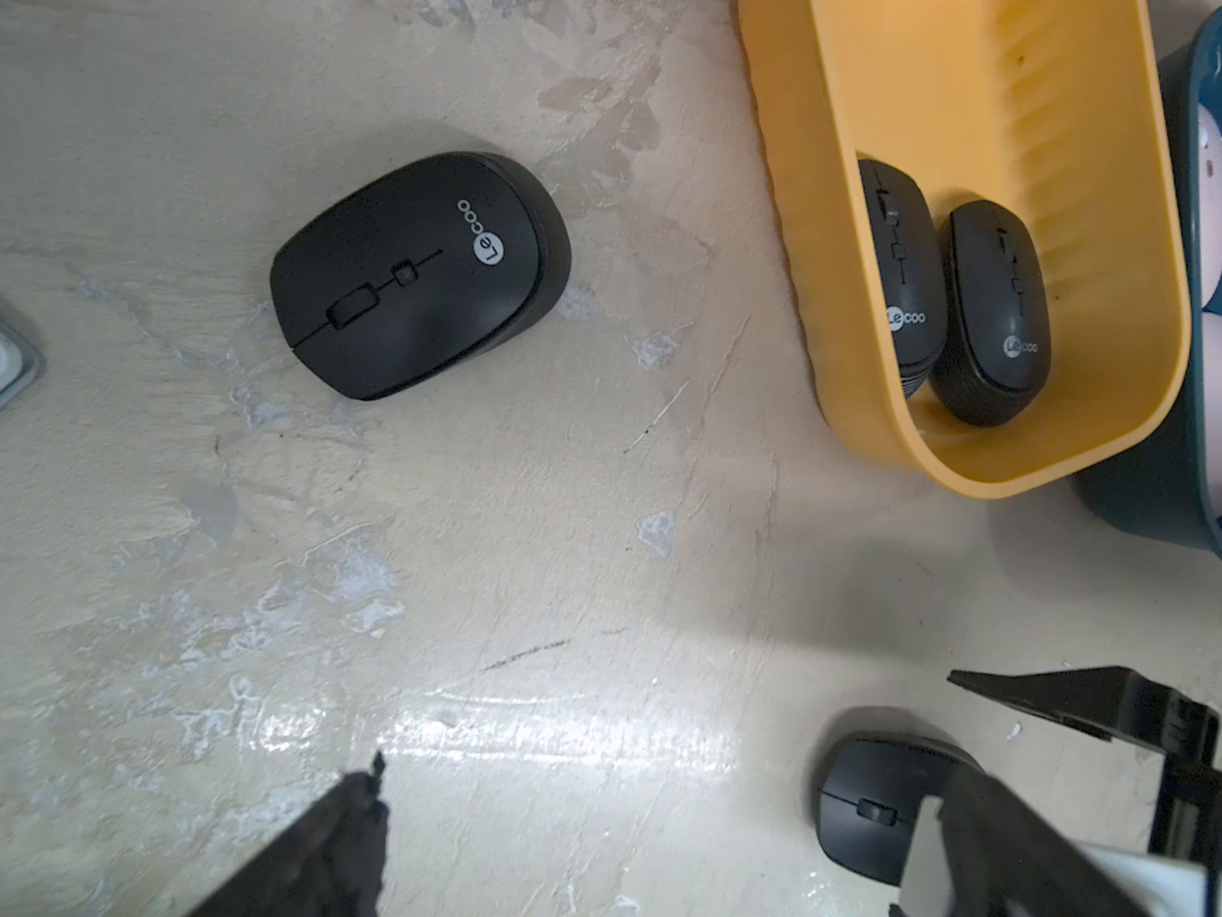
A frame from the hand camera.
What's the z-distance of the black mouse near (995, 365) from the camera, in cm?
Roughly 26.5 cm
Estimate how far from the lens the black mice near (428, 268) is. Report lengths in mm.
Roughly 189 mm
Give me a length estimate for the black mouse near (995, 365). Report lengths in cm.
Roughly 9.5 cm
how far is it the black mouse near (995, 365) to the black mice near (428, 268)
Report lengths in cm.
Roughly 23.2 cm
